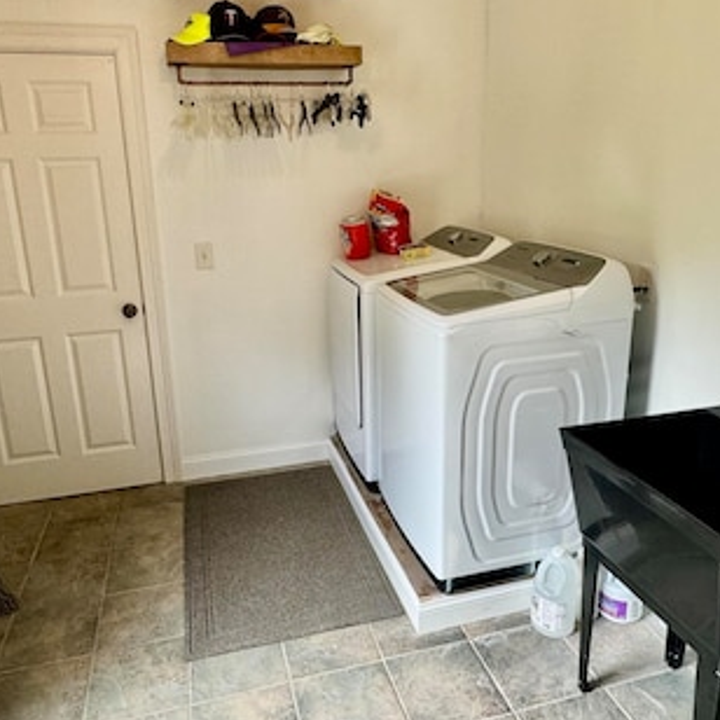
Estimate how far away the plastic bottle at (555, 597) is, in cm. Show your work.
Edges: (561, 545), (552, 638)
Real size ≈ 28.5 cm
Size in the image = √((561 − 552)² + (638 − 545)²) = 93 px
Focal length ≈ 610 px
Distance = focal length × real size / size in the image = 610 × 28.5 / 93 = 186.9 cm
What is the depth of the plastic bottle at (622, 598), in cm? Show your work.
Edges: (599, 576), (644, 615)
Real size ≈ 18.6 cm
Size in the image = √((644 − 599)² + (615 − 576)²) = 60 px
Distance = focal length × real size / size in the image = 610 × 18.6 / 60 = 189.1 cm
